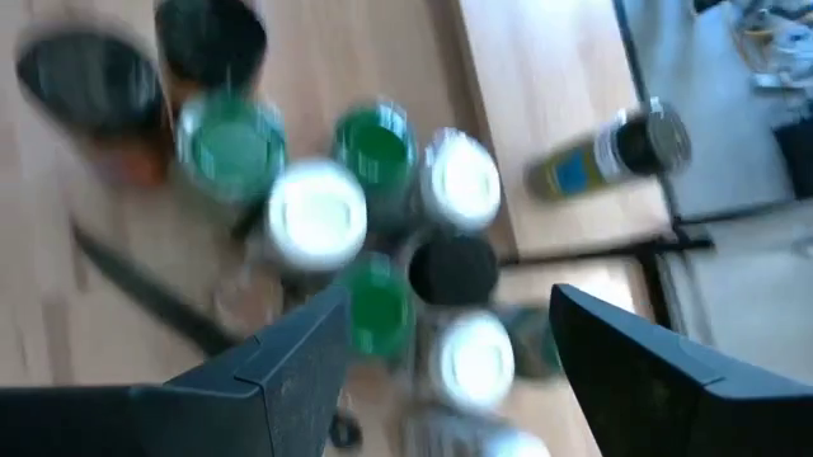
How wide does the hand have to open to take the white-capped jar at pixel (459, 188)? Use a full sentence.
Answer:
Width-wise, the white-capped jar at pixel (459, 188) comes in at 4.6 centimetres.
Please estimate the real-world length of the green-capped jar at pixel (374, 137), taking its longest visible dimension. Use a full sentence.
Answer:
At its longest, the green-capped jar at pixel (374, 137) measures roughly 6.8 centimetres.
